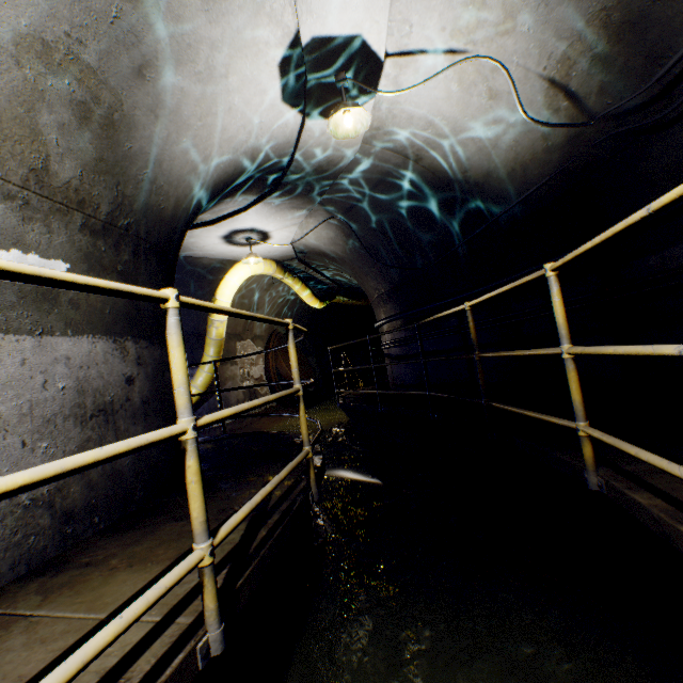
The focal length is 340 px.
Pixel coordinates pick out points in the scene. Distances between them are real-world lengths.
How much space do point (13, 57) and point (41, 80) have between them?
0.50 ft

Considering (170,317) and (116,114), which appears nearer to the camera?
(170,317)

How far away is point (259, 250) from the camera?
798 centimetres

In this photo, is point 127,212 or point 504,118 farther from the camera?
point 504,118

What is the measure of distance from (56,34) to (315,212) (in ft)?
15.8

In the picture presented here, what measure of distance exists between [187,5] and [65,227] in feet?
5.98

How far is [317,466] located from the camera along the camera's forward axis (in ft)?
9.78

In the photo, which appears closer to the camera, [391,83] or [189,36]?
[189,36]

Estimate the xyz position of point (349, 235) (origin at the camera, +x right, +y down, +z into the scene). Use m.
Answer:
(0.16, -2.19, 7.04)

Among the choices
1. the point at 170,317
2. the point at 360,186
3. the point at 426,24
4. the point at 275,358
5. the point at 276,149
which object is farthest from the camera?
the point at 275,358

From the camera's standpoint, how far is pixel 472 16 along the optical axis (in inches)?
115

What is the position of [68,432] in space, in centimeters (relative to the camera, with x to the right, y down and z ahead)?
(-179, 60, 225)

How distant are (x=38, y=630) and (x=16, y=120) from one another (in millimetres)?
2650

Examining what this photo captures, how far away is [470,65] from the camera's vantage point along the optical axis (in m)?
3.34

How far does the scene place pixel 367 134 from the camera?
4617 millimetres

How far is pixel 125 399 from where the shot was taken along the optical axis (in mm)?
2719

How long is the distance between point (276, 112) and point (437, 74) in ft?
5.70

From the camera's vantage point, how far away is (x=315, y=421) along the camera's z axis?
3834 mm

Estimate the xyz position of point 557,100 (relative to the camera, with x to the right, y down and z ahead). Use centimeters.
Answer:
(197, -219, 311)

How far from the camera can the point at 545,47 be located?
2.84 m

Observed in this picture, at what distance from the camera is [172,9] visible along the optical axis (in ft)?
7.95

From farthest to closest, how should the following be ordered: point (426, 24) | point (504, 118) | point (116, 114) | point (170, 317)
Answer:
1. point (504, 118)
2. point (426, 24)
3. point (116, 114)
4. point (170, 317)

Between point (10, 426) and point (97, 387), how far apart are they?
1.93 feet
